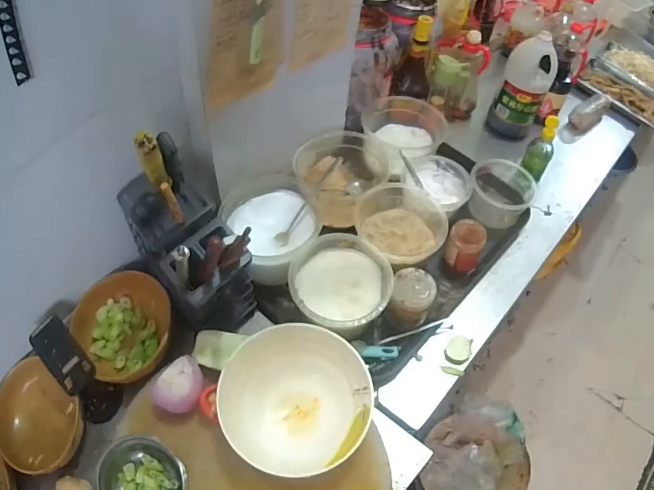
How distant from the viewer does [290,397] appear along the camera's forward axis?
26.59 inches

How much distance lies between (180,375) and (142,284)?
0.643 feet

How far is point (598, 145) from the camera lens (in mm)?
1143

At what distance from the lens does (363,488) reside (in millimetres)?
606

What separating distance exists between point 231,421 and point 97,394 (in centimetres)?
28.6

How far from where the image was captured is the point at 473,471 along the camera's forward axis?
113.1 centimetres

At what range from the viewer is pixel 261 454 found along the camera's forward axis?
567mm

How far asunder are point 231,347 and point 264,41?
0.448 meters

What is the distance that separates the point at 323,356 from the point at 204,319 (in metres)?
0.204

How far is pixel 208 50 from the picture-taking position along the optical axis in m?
0.596

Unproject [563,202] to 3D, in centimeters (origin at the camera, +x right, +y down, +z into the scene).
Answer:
(52.3, -10.5, 97.0)

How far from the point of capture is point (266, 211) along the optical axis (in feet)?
2.674

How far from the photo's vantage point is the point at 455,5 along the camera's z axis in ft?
3.612

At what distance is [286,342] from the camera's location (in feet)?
2.116

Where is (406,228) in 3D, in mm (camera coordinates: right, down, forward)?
(142, -29, 842)

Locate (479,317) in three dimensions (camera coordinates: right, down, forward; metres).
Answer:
(0.268, 0.127, 0.801)
